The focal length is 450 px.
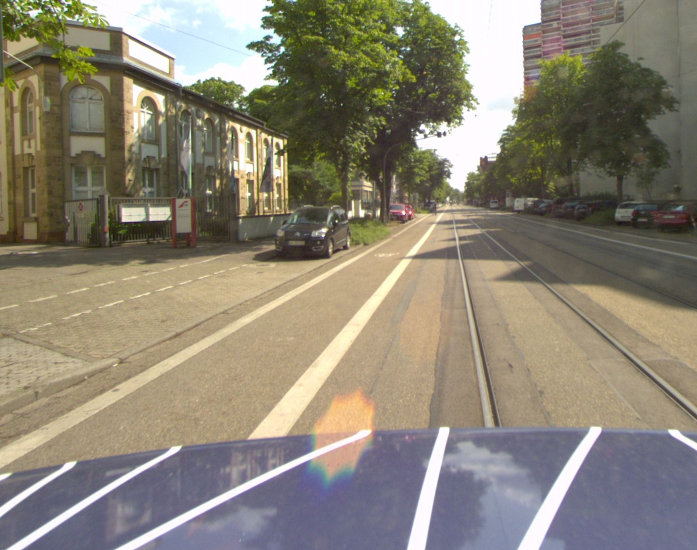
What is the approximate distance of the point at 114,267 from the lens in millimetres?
13931

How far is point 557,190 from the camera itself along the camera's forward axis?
6915 cm

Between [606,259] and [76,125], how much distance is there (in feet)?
72.8

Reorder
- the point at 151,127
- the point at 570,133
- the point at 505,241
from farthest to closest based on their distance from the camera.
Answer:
the point at 570,133, the point at 151,127, the point at 505,241

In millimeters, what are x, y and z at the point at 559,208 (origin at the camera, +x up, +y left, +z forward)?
(5542, -18506, 35835)

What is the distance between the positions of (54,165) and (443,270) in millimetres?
18384

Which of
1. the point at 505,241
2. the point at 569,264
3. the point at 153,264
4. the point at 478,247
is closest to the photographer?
the point at 569,264

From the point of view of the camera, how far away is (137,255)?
16.7 m

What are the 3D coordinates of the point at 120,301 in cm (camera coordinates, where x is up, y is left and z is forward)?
(-39, 401, 955)

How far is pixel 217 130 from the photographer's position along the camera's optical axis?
2967cm

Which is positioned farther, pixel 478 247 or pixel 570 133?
pixel 570 133

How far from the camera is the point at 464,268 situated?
1098 cm

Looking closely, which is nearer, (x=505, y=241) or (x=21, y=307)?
(x=21, y=307)

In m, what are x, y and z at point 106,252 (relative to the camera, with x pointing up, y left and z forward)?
(0.98, 8.14, 18.05)

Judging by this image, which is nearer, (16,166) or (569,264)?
(569,264)

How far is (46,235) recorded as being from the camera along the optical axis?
21.9 meters

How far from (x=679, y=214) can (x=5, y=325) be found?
21.6 metres

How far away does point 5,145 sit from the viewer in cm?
2421

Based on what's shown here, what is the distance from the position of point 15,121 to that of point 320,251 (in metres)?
17.9

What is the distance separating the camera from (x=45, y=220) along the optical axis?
21.9 metres

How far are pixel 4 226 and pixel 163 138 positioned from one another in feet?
26.4

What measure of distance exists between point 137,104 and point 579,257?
21.0 m

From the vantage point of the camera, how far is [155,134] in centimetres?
2436
